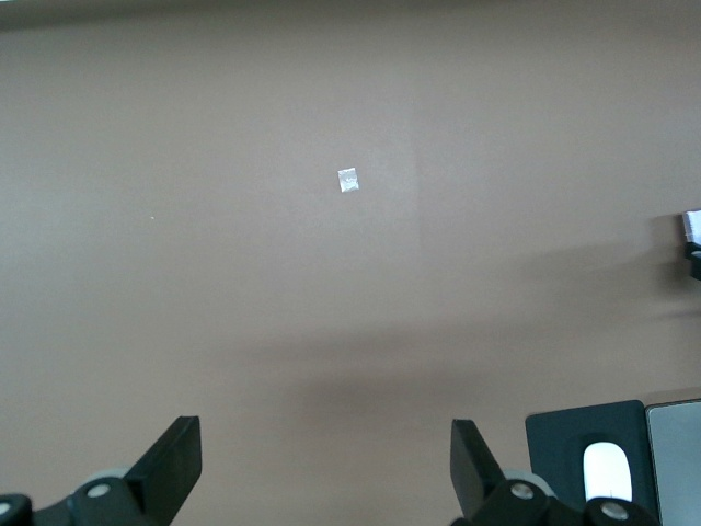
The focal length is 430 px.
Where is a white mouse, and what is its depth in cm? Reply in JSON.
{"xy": [607, 470], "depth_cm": 56.7}
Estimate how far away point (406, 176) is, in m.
0.57
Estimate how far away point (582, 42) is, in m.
0.55
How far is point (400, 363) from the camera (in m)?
0.59
